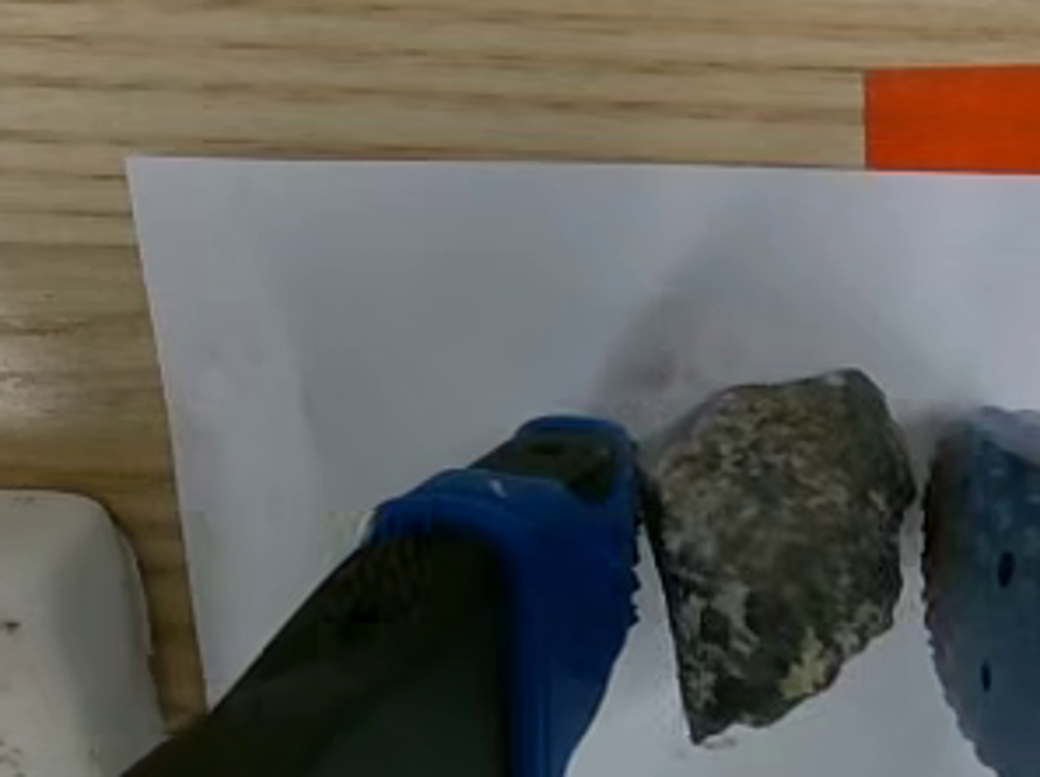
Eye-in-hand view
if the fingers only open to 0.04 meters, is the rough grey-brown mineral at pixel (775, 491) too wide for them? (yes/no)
no

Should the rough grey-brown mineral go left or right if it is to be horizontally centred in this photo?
left

